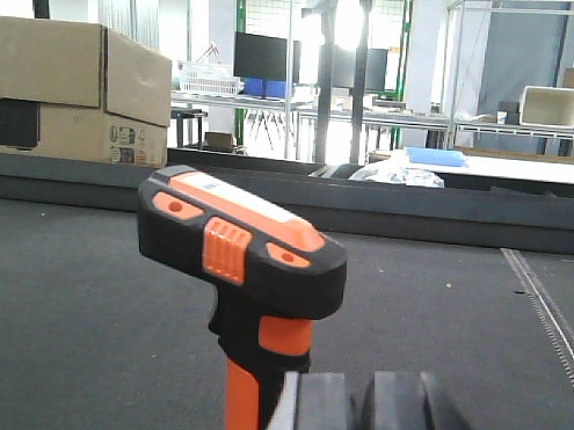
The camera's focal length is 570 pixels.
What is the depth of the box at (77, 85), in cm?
91.9
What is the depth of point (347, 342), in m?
0.560
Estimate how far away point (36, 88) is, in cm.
95.0
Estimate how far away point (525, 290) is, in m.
0.745
